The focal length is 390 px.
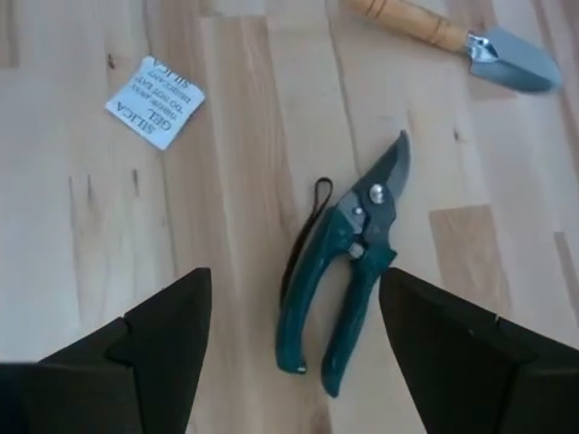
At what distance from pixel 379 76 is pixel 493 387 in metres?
0.266

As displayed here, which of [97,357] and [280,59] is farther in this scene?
[280,59]

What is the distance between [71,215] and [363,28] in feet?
0.801

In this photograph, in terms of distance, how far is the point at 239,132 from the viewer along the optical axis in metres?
0.261

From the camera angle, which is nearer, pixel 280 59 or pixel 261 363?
pixel 261 363

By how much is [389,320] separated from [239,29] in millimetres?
247

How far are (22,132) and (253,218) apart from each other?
0.156 metres

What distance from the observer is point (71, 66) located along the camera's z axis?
0.249 metres

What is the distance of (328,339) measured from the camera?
0.245 metres

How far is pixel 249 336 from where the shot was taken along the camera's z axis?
0.236 metres

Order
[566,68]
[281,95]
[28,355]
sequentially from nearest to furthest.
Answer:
[28,355], [281,95], [566,68]

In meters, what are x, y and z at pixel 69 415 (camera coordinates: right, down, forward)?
(-0.024, 0.022, 0.040)

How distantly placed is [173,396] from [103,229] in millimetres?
184

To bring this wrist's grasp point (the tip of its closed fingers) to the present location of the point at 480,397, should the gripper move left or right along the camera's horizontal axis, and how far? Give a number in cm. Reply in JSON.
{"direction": "right", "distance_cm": 2.9}

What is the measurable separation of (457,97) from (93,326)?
29.7 cm

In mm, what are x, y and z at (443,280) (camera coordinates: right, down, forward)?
(103, 43, 270)

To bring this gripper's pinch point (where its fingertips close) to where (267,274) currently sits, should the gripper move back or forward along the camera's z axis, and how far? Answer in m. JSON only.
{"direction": "forward", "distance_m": 0.135}

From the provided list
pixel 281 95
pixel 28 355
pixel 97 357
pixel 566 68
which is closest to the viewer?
pixel 97 357

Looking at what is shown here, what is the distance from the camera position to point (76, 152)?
0.237 metres

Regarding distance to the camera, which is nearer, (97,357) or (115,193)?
(97,357)

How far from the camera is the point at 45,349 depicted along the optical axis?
0.211m

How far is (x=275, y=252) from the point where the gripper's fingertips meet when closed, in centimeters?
14.0

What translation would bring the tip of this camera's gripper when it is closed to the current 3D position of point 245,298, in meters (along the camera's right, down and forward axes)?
(-0.030, 0.030, 0.130)

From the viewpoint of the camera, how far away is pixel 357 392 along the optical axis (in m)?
0.244

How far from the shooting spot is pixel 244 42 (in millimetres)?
276

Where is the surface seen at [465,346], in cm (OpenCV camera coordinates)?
(3.0, 2.3, 7.0)

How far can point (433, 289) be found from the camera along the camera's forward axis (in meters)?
0.089
